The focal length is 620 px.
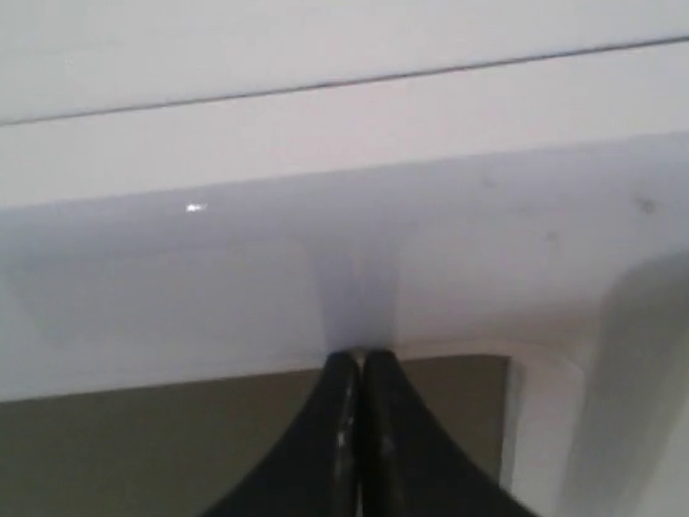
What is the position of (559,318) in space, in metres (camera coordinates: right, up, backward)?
(0.040, -0.011, -0.114)

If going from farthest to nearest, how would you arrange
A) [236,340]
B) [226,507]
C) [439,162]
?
[236,340]
[439,162]
[226,507]

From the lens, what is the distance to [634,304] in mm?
111

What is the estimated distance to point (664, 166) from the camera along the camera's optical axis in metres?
0.091

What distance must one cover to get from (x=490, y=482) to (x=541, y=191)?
43 millimetres

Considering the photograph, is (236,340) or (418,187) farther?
(236,340)

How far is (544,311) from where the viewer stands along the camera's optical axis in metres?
0.113

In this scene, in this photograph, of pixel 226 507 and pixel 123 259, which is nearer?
pixel 226 507

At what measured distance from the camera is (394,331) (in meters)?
0.117

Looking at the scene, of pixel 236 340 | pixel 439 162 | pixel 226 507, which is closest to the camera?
pixel 226 507

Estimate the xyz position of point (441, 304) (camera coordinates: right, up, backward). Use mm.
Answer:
(17, -8, -111)

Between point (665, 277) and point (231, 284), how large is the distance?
0.246ft

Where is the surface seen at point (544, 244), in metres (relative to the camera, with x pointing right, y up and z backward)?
(0.033, 0.002, -0.100)

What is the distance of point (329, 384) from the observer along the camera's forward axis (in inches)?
4.00

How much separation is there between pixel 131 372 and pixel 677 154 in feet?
0.344

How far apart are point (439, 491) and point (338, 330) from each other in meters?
0.047

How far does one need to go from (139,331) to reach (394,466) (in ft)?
0.194

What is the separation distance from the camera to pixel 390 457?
82mm

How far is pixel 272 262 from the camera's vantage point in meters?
0.103

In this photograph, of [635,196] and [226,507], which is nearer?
[226,507]

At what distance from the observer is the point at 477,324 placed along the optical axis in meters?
0.115

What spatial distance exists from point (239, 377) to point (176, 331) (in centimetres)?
1.7

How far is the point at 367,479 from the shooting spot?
9.8 cm
